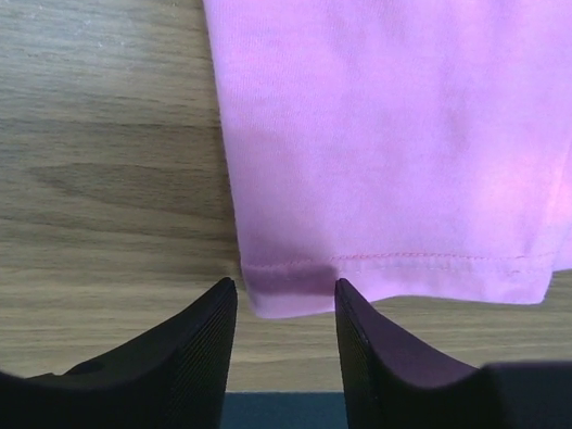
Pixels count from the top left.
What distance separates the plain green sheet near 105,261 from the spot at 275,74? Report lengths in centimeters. I can't spot any plain green sheet.
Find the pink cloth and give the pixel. 417,134
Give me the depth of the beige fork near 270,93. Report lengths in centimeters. I can't spot any beige fork.
